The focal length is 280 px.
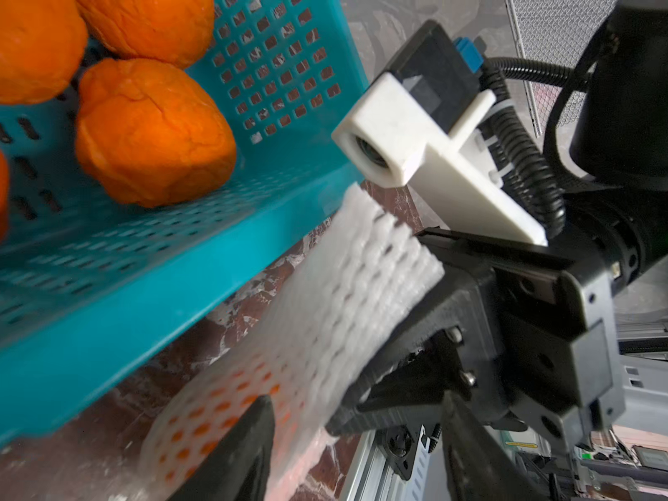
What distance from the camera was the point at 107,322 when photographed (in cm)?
6.3

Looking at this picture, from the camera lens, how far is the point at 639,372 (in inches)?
8.94

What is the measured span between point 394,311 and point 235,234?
0.059 metres

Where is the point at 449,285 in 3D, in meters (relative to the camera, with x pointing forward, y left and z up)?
(0.102, -0.044, -0.012)

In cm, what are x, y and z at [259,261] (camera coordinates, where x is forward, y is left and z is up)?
(9.5, 2.4, -0.4)

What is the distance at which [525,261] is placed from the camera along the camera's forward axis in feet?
0.334

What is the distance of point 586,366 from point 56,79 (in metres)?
0.219

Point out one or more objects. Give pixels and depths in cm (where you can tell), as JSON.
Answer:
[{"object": "wrapped orange", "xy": [217, 416], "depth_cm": 11.1}, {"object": "foam net", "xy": [347, 281]}]

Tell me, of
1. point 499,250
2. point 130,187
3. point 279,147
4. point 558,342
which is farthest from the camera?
point 279,147

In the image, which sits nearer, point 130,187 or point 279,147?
point 130,187

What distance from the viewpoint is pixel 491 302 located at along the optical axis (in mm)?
104

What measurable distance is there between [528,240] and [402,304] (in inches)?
2.13

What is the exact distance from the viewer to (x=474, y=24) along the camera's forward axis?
0.405m

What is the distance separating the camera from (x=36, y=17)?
10.4cm

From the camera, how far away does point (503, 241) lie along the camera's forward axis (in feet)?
0.359

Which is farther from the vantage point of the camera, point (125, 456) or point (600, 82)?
point (125, 456)

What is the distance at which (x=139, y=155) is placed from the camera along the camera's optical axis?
124 millimetres

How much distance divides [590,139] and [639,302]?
0.577 meters
